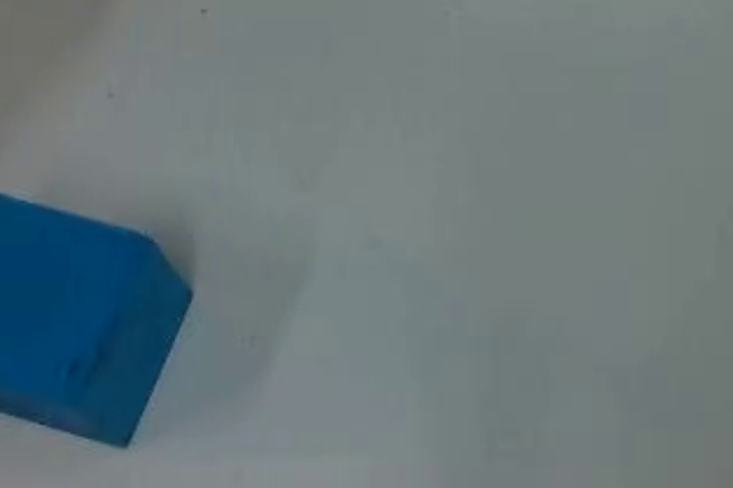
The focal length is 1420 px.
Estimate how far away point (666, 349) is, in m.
0.413
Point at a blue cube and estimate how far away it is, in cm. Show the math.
Location: (50, 321)
Endpoints: (10, 412), (90, 221)
Apparent span = √((90 - 10)² + (412 - 221)²) = 207 px
Physical span ≈ 5.7 cm
Distance from the camera = focal length × physical span / apparent span = 1420 × 5.7 / 207 = 39.1 cm
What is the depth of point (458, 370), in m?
0.412
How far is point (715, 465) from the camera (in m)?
0.400
